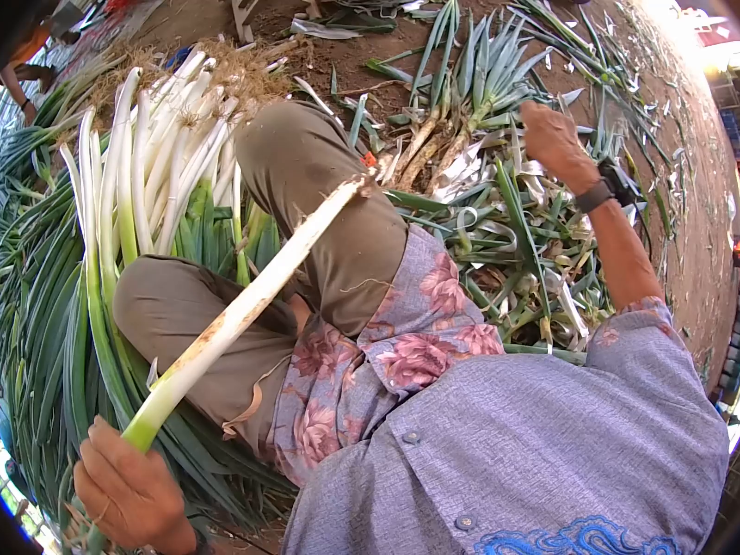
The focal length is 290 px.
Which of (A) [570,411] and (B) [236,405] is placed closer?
(A) [570,411]

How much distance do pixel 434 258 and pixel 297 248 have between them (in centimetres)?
18.2

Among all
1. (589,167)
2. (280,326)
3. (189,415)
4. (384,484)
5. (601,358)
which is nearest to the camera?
(384,484)

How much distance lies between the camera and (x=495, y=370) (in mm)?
222

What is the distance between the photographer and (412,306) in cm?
30.3

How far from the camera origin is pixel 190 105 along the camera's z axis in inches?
13.21

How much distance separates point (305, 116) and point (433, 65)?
2.122 ft

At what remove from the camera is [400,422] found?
8.04 inches

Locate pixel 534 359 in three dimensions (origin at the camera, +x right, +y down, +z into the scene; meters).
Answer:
(0.161, 0.081, 0.238)

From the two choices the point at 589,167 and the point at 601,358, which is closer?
the point at 601,358

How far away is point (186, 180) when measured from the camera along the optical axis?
0.39 meters

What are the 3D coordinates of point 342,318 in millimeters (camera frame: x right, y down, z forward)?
(-33, 49, 338)

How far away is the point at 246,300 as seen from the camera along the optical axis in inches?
6.31

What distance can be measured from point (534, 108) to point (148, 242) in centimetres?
58.5

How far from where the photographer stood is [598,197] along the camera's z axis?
0.813 feet

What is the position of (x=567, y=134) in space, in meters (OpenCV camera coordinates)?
(0.252, -0.187, 0.267)

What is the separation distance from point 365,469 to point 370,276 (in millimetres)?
183

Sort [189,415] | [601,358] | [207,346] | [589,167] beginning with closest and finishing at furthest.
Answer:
[207,346] < [601,358] < [589,167] < [189,415]

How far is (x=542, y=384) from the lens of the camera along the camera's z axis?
0.19 metres

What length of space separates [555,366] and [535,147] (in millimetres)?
261

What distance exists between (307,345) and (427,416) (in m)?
0.22

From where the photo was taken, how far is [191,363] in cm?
13.3

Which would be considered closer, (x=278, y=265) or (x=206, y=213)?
(x=278, y=265)
